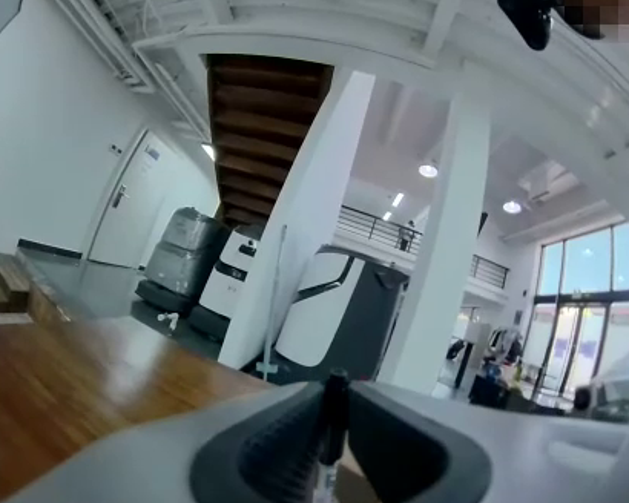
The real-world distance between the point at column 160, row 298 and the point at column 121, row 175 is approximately 197 centimeters.
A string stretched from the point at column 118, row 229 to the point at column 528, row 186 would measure 864 centimeters.
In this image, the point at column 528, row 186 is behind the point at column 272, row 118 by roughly 238 centimeters.
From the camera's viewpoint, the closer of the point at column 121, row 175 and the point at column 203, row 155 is the point at column 121, row 175.
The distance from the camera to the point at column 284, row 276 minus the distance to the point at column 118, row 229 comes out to -134 centimeters.
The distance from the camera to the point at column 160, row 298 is 195 centimeters.
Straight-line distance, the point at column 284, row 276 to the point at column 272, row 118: 174 centimeters.
